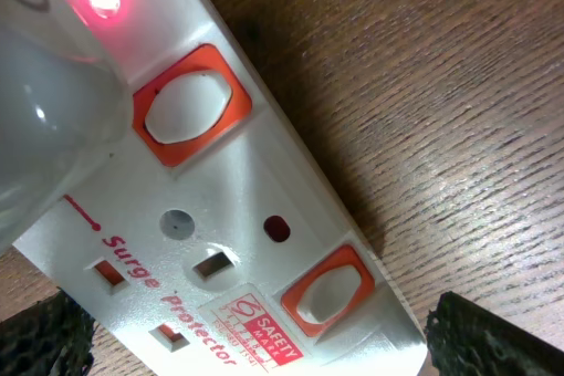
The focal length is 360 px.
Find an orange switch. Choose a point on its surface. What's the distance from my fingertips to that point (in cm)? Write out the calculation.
Where the fingertips would meet: at (264, 307), depth ≈ 9.5 cm
Orange switch: at (336, 285), depth ≈ 8.6 cm
Forward = object depth - fingertip depth = 8.6 - 9.5 = -0.9 cm
Right of the fingertips ≈ 1.7 cm
Down from the fingertips ≈ -0.8 cm
Distance = sqrt(forward^2 + right^2 + down^2) = sqrt((-0.9)^2 + 1.7^2 + (-0.8)^2) = 2.1 cm
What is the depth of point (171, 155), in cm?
7.1
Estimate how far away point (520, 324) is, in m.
0.123
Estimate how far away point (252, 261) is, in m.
0.080
